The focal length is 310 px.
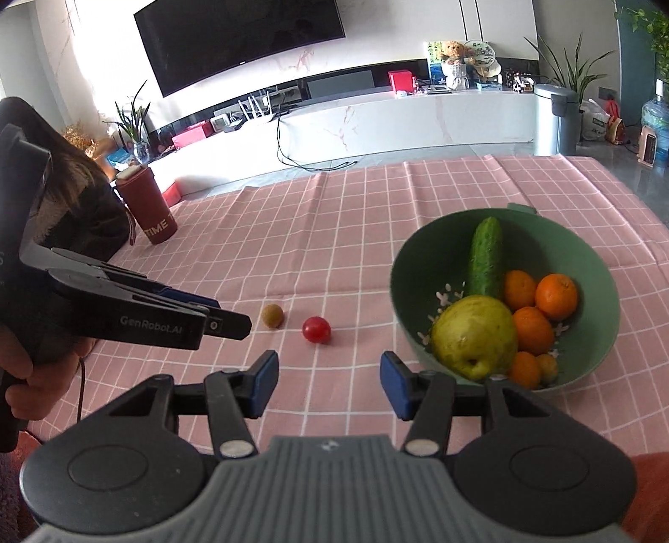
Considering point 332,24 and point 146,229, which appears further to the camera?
point 332,24

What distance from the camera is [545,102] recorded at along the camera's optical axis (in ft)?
3.523

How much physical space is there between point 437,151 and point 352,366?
154.6 centimetres

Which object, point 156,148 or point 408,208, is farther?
point 156,148

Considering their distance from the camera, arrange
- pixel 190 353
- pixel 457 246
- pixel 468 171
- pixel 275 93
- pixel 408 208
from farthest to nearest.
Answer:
pixel 275 93 > pixel 468 171 > pixel 408 208 > pixel 190 353 > pixel 457 246

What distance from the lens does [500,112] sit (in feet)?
4.588

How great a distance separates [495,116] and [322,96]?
1022 mm

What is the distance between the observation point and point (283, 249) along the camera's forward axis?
0.445m

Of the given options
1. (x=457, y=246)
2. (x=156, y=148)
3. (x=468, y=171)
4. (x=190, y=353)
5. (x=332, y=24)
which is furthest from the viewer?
(x=156, y=148)

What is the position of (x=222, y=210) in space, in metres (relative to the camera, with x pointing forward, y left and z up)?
(0.602, 0.225, 0.125)

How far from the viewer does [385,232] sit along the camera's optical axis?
0.422 metres

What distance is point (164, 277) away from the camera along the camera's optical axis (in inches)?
18.44

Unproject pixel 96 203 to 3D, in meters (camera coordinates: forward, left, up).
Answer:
(0.553, 0.535, 0.158)

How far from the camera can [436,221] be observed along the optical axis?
0.282m

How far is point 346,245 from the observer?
0.419m

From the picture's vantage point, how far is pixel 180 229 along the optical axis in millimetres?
591

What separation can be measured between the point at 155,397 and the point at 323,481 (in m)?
0.052

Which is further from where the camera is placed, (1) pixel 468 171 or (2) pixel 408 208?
(1) pixel 468 171

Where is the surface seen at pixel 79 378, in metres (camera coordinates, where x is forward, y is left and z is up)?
(0.339, 0.383, -0.156)

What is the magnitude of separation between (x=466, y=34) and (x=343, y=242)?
1759mm

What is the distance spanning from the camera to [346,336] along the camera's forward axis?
12.09 inches

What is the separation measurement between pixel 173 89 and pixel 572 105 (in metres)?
2.209

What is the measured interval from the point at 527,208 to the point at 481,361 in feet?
0.608
